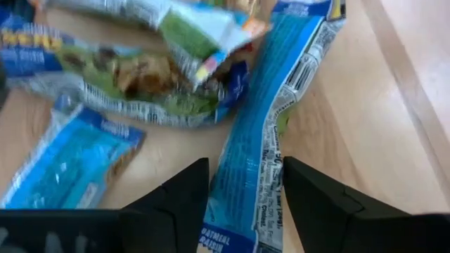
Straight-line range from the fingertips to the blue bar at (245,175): 0.018m.
